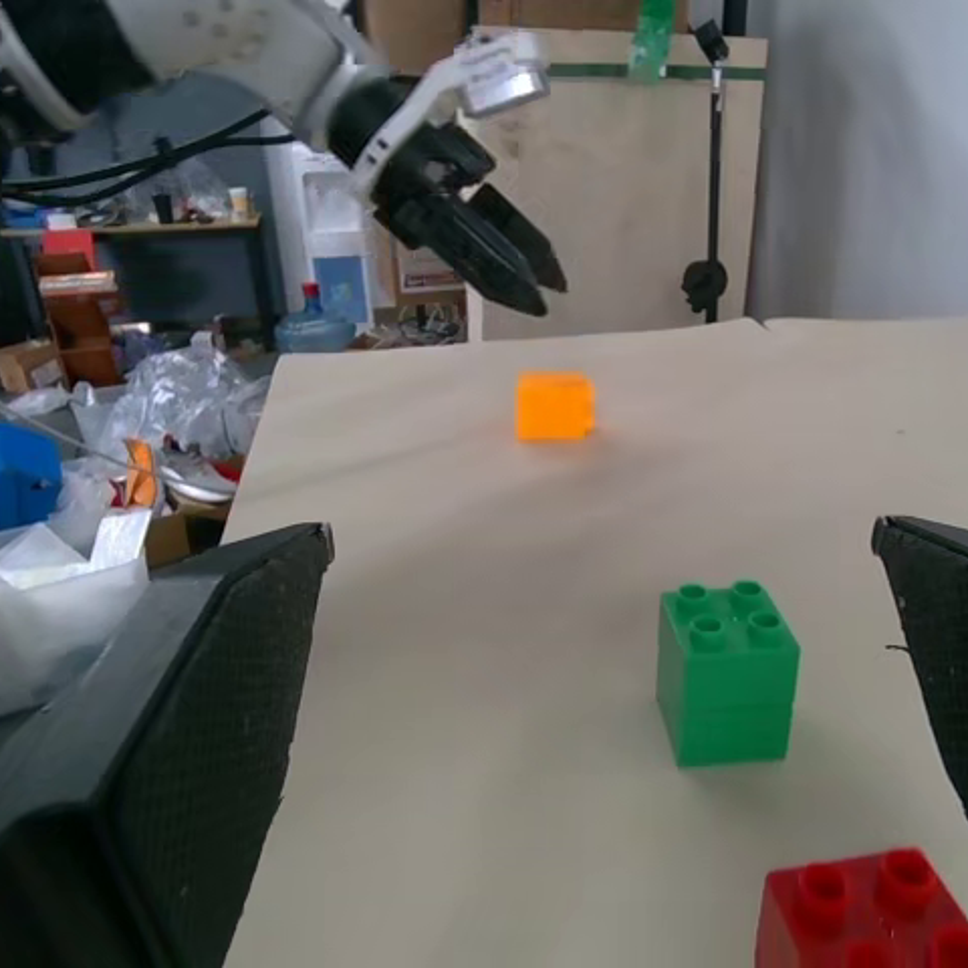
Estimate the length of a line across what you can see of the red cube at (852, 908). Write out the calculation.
Physical size ≈ 3.4 cm
Edge pixels: (763, 908), (958, 908)
Apparent size = 958 - 763 = 195 px
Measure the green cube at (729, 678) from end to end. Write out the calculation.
Physical size ≈ 4.9 cm
Edge pixels: (729, 589), (729, 761)
Apparent size = 761 - 589 = 172 px
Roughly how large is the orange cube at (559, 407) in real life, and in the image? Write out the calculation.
Physical size ≈ 4.3 cm
Edge pixels: (517, 407), (593, 407)
Apparent size = 593 - 517 = 76 px
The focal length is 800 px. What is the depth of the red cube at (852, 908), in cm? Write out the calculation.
Depth = focal length * physical size / apparent size = 800 * 3.4 / 195 = 13.9 cm
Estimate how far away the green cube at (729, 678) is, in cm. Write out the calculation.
Depth = focal length * physical size / apparent size = 800 * 4.9 / 172 = 22.8 cm
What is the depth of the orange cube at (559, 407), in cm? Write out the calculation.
Depth = focal length * physical size / apparent size = 800 * 4.3 / 76 = 45.3 cm
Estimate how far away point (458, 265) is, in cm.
37.9
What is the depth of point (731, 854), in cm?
19.6
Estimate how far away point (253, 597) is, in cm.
7.9
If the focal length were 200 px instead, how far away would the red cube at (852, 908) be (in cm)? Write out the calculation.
Depth = focal length * physical size / apparent size = 200 * 3.4 / 195 = 3.5 cm
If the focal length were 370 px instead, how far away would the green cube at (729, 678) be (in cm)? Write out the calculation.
Depth = focal length * physical size / apparent size = 370 * 4.9 / 172 = 10.5 cm
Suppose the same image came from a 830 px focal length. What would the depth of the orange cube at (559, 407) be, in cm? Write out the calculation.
Depth = focal length * physical size / apparent size = 830 * 4.3 / 76 = 47.0 cm
